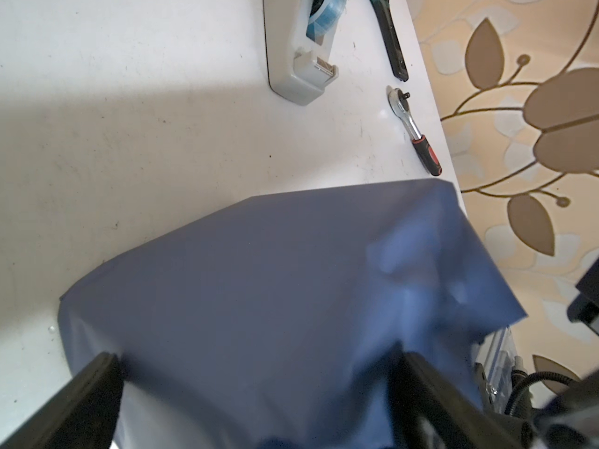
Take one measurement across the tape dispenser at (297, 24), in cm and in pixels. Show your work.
Physical span ≈ 6.3 cm
Edge pixels: (265, 26), (337, 22)
Apparent span = √((337 − 265)² + (26 − 22)²) = 72 px
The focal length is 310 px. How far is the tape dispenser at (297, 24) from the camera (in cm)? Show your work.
Distance = focal length × physical span ÷ apparent span = 310 × 6.3 ÷ 72 = 27.1 cm
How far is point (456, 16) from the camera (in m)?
0.573
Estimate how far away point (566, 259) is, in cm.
54.3
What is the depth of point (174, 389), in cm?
8.1
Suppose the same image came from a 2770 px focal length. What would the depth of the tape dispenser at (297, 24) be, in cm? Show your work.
Distance = focal length × physical span ÷ apparent span = 2770 × 6.3 ÷ 72 = 242.4 cm
